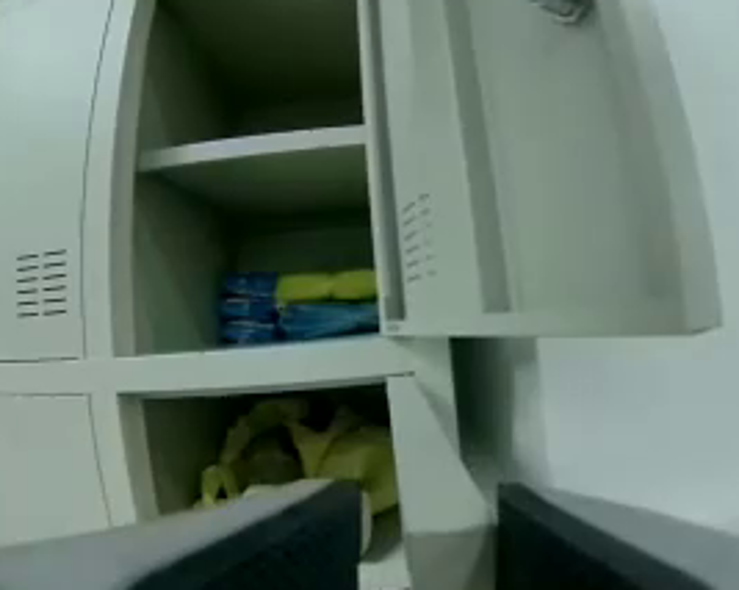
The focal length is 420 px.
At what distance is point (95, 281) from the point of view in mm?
358

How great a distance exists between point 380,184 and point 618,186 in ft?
0.78

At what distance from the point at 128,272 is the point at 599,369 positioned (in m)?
0.41

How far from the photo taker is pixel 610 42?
11.6 centimetres

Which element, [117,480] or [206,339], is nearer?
[117,480]

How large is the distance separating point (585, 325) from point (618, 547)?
3.61 inches

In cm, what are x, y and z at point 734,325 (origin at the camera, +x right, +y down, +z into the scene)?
(28.3, 2.8, 25.2)

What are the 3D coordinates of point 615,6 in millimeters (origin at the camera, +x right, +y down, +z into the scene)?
(83, -100, 110)

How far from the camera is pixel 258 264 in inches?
30.02

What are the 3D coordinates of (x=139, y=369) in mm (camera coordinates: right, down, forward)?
(-203, 66, 351)

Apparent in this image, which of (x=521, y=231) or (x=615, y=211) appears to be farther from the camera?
(x=521, y=231)

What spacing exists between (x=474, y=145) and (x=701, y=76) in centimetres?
25.5

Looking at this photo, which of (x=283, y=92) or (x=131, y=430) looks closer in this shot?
(x=131, y=430)

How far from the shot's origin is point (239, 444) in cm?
61.6

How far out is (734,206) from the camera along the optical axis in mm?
256

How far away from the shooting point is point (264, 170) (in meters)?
0.47

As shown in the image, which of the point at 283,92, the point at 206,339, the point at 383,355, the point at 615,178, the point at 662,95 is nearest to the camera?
the point at 662,95

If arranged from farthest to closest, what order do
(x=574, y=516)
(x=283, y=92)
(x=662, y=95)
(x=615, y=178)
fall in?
(x=283, y=92) → (x=615, y=178) → (x=662, y=95) → (x=574, y=516)

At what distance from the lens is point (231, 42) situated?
1.816 ft

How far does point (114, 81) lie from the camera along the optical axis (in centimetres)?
36.7

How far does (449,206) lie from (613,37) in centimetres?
13.6

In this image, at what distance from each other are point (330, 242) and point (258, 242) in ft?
0.44

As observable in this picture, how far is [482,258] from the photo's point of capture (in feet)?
0.68
